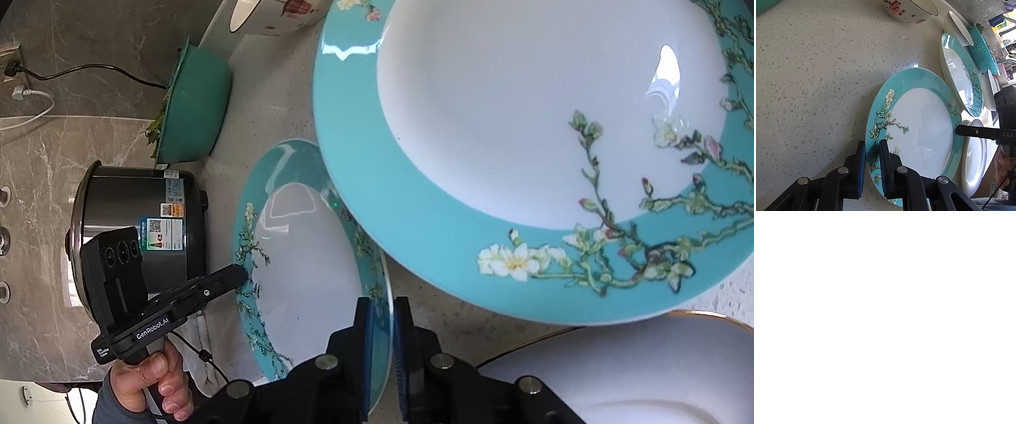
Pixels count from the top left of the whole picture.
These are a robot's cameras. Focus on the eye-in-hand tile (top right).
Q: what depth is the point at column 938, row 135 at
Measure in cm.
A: 18.3 centimetres
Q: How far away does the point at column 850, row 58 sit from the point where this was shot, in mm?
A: 142 millimetres
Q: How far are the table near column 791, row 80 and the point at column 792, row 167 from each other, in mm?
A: 81 millimetres
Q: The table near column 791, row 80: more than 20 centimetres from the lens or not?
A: nope
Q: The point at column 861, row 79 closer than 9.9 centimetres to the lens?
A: nope
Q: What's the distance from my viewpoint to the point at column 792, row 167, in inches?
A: 3.4 inches
